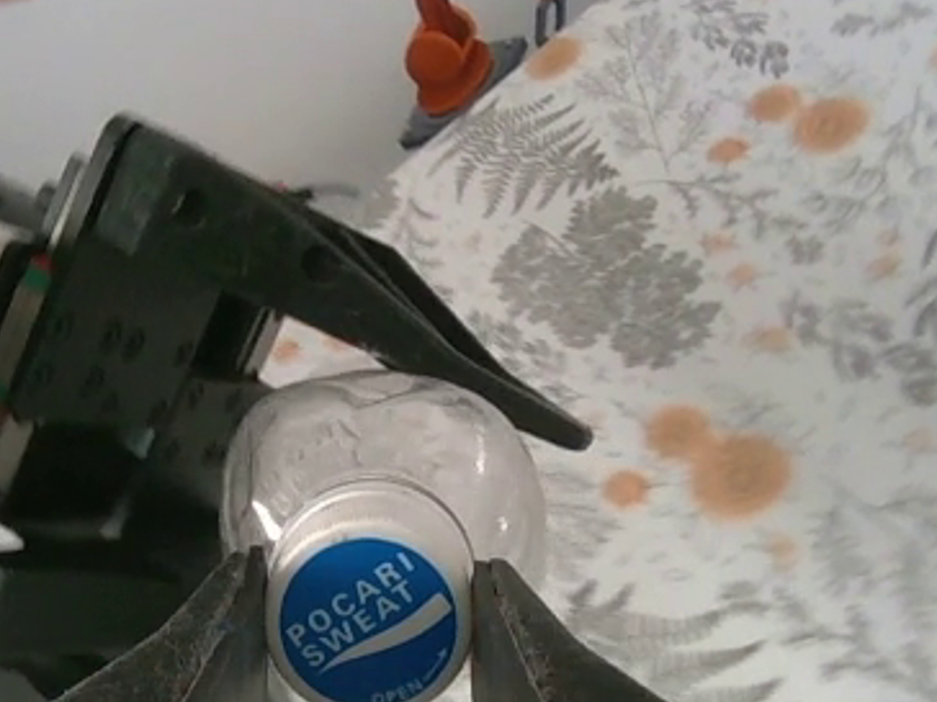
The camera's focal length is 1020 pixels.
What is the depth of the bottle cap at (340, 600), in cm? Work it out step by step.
Physical span ≈ 2.8 cm
Endpoints: (269, 600), (469, 600)
Span in the image = 469 − 269 = 200 px
Distance = focal length × physical span ÷ span in the image = 1020 × 2.8 ÷ 200 = 14.3 cm
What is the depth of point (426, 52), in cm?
76.3
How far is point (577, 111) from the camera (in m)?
0.669
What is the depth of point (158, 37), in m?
0.671
